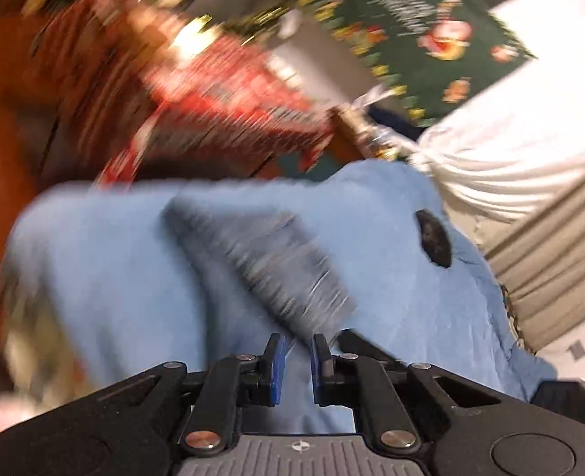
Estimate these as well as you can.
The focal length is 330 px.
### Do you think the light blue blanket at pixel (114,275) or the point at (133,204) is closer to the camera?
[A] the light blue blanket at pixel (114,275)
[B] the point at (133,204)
[A] the light blue blanket at pixel (114,275)

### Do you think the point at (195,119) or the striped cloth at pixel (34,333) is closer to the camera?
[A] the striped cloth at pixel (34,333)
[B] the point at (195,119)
[A] the striped cloth at pixel (34,333)

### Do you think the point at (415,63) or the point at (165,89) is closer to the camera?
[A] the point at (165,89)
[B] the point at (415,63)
[A] the point at (165,89)

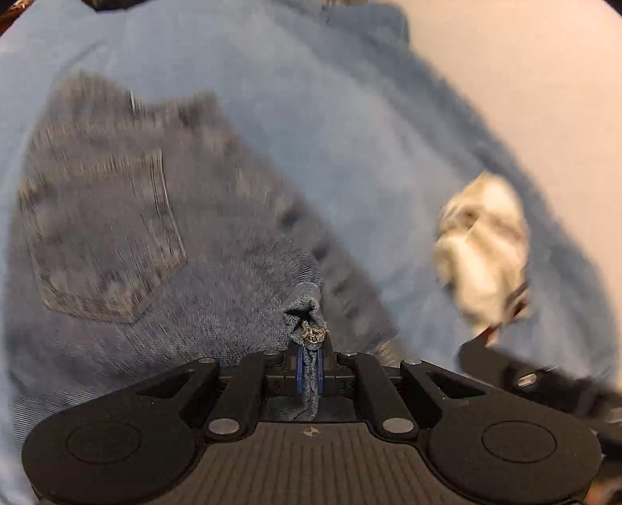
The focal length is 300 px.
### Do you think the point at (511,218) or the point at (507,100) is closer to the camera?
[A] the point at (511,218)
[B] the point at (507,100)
[A] the point at (511,218)

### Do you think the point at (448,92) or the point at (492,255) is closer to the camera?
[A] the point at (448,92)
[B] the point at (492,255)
[B] the point at (492,255)

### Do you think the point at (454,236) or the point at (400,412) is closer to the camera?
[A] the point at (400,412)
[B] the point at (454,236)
[A] the point at (400,412)

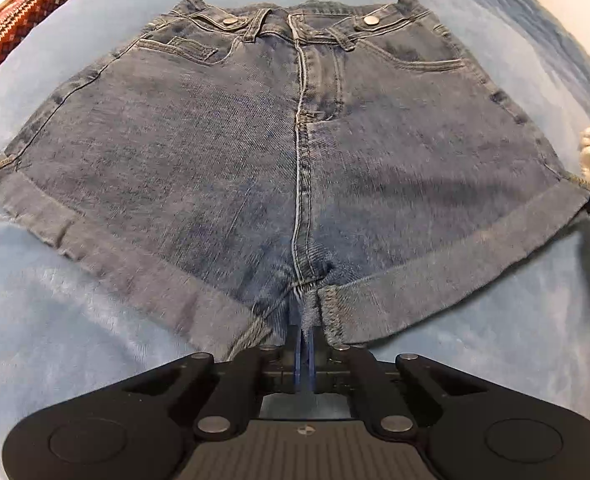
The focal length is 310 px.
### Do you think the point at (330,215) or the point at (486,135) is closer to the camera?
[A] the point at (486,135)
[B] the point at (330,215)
[B] the point at (330,215)

